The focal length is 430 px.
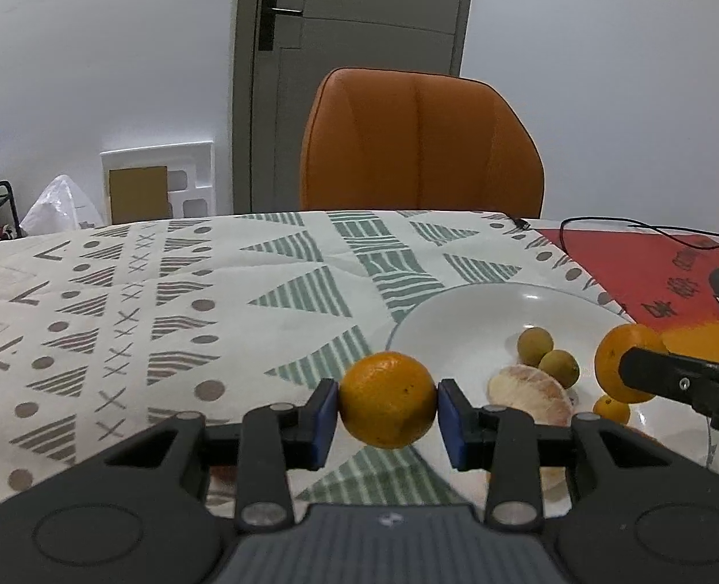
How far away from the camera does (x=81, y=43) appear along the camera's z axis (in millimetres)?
1149

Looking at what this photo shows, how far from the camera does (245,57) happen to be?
1371 millimetres

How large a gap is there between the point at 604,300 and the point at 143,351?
1.235 feet

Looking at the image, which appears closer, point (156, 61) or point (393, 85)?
point (393, 85)

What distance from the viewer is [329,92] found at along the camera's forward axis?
2.123 feet

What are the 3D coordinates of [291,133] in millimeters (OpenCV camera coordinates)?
(-273, -615, 1573)

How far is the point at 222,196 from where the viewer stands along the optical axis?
1.627 metres

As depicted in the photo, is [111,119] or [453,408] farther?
[111,119]

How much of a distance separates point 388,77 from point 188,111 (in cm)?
103.7

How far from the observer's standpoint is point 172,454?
0.076 m

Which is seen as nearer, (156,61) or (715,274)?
(715,274)

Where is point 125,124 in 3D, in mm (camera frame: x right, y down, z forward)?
(-912, -633, 1375)

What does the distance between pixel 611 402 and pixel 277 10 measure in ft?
5.266

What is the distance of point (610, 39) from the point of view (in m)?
0.815

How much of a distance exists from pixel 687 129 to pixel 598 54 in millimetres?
358

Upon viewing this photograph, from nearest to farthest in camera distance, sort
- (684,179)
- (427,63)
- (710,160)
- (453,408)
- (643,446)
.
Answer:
1. (643,446)
2. (453,408)
3. (710,160)
4. (684,179)
5. (427,63)

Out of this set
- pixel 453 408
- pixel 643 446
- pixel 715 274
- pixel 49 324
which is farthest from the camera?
pixel 715 274

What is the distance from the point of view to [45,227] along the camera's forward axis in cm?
123.4

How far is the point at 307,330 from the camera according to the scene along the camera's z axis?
0.305m

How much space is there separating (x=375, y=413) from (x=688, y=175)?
3.088ft

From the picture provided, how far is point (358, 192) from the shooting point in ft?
2.248

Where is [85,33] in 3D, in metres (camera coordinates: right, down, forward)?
(-1.046, -0.951, 1.132)

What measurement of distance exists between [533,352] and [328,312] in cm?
15.3
